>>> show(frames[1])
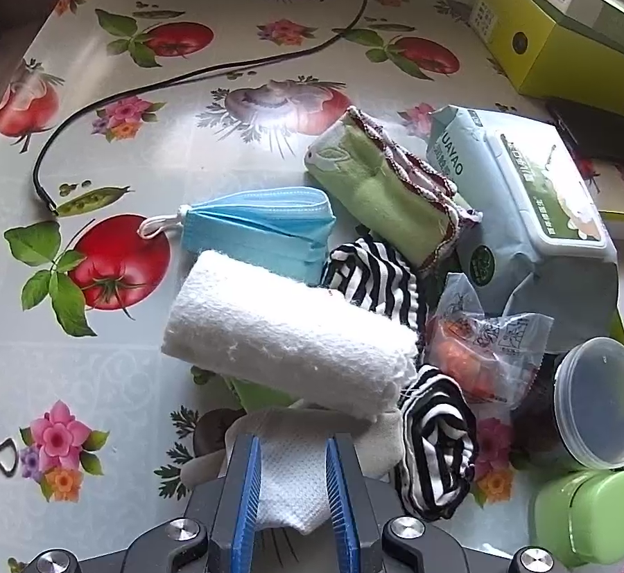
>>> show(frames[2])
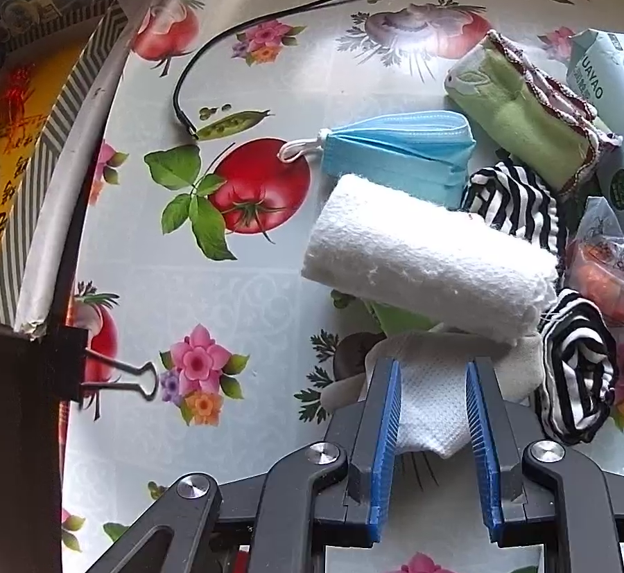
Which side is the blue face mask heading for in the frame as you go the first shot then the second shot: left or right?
right
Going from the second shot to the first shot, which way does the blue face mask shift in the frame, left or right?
left
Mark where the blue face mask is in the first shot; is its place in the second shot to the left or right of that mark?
right
